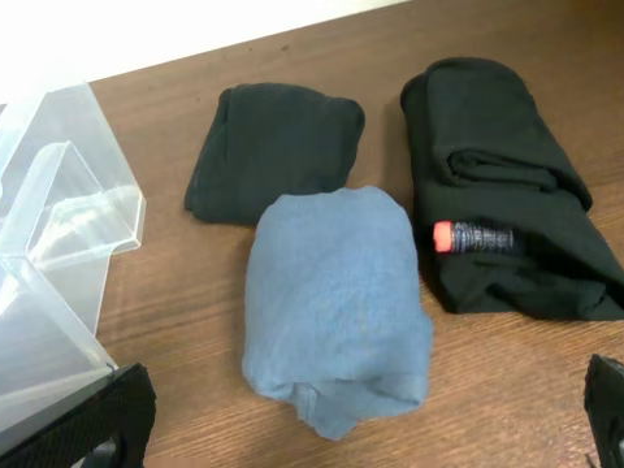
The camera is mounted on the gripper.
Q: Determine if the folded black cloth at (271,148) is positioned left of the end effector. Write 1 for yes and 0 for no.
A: 1
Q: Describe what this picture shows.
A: Folded black and blue cloths lie on a brown wooden surface, with a small orange-tipped cylinder on one of the black cloths, a clear plastic container at the left and dark gripper fingers at the lower edges.
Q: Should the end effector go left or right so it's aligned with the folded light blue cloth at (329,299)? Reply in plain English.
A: For the folded light blue cloth at (329,299), it's left.
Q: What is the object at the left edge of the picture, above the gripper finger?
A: It is a clear plastic container or organizer.
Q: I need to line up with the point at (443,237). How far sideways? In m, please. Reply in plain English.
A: 0.052m to the right, roughly.
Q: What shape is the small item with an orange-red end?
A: It is cylindrical, like a short tube.
